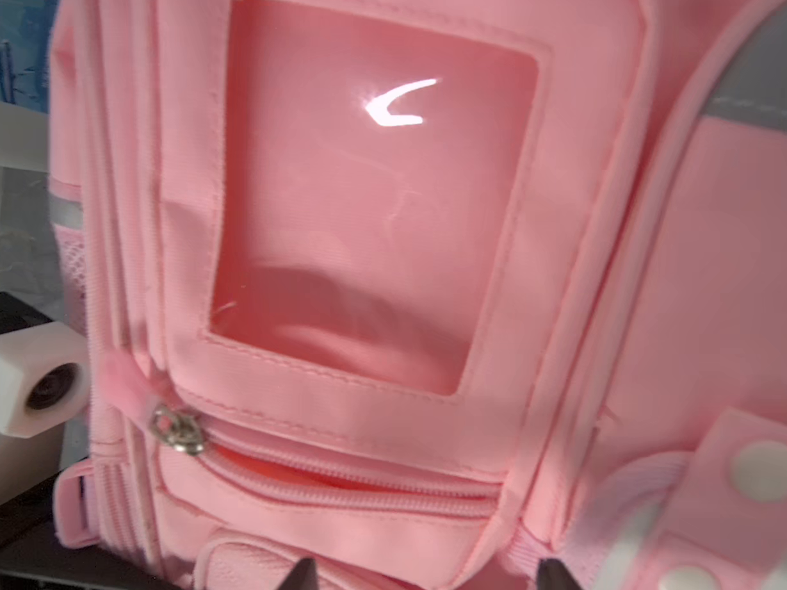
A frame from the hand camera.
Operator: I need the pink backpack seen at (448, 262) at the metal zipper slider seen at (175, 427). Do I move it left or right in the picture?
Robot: left
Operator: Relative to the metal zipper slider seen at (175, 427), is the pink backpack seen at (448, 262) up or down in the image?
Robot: up
